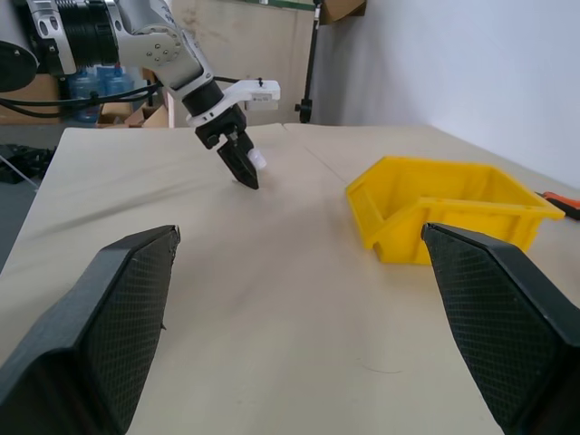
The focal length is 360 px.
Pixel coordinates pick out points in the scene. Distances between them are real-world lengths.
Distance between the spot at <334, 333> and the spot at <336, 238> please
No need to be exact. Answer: 6 inches
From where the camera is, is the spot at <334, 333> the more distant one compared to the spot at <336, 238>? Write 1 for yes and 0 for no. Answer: 0
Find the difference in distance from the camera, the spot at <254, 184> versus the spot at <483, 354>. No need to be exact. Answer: 17 inches
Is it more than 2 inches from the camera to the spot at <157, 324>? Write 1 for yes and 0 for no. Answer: 1
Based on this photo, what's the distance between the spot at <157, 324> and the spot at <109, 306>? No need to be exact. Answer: 1 inch
